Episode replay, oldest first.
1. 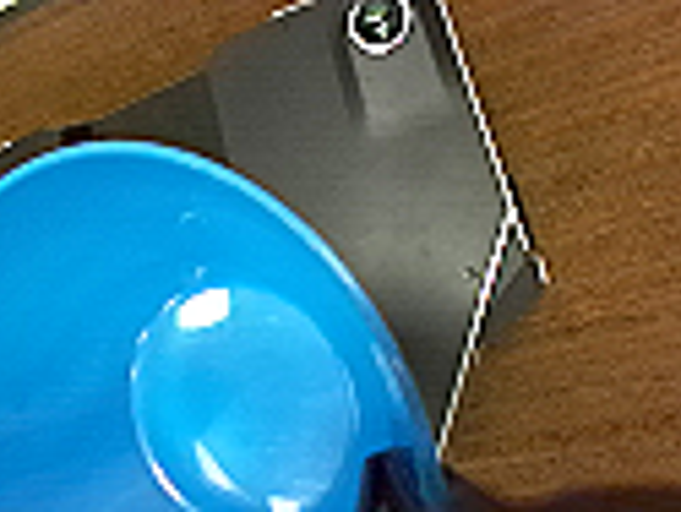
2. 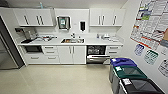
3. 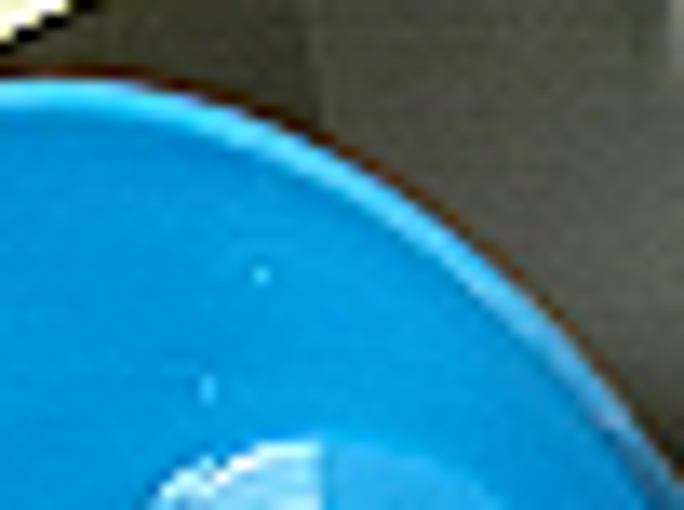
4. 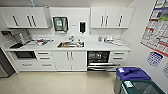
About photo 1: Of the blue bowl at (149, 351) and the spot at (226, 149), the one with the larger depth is the spot at (226, 149).
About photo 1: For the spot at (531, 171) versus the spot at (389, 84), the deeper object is the spot at (531, 171).
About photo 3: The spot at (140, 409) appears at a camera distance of 18.9 centimeters.
